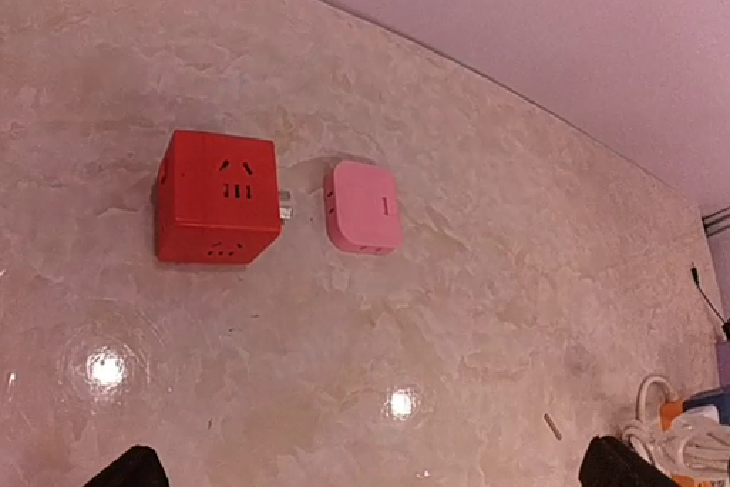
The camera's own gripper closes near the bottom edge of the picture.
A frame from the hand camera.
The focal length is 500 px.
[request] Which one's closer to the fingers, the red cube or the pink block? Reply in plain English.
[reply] The red cube.
